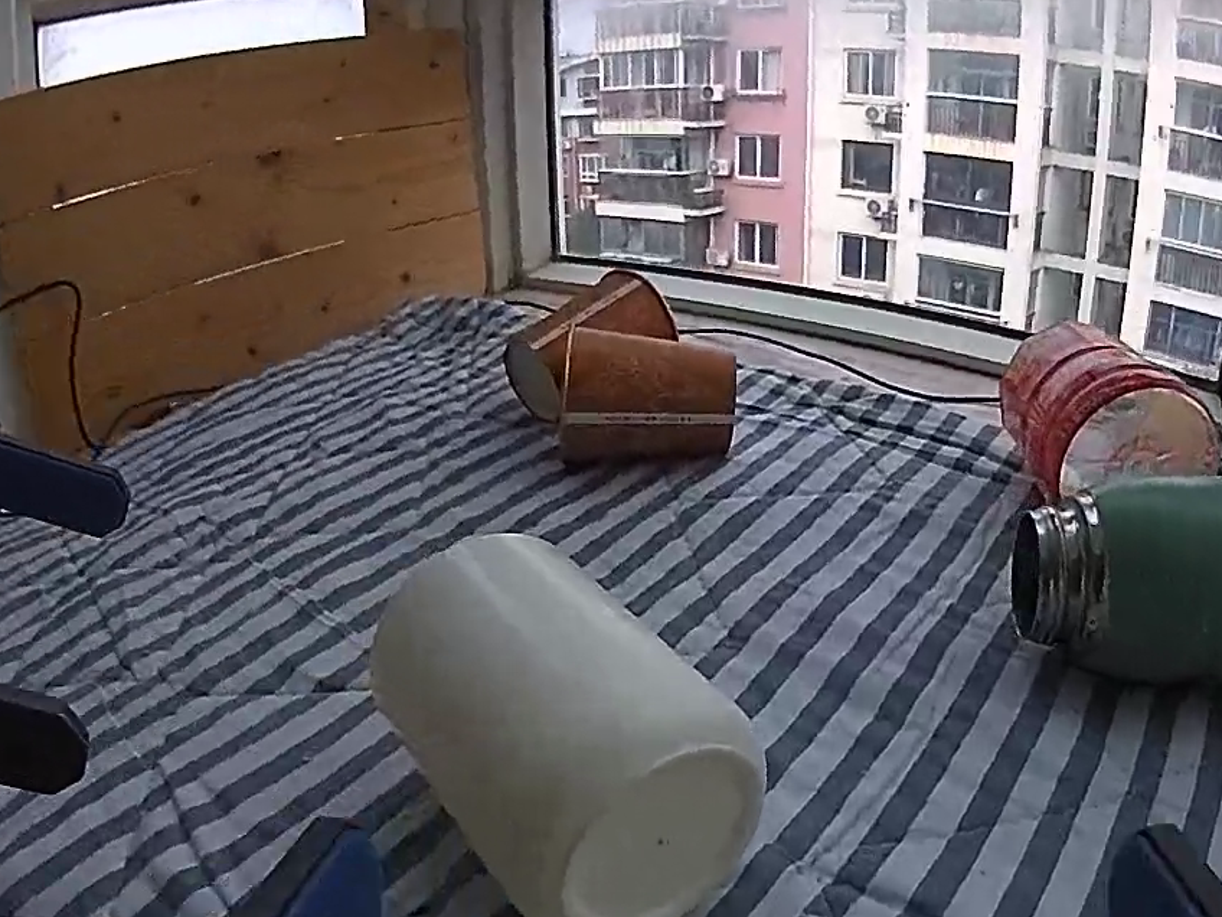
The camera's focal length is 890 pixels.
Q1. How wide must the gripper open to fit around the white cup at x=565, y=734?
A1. 6.8 centimetres.

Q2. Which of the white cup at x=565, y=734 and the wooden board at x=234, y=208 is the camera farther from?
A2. The wooden board.

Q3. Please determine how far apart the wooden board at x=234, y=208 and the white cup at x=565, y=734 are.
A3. 62.8 centimetres.

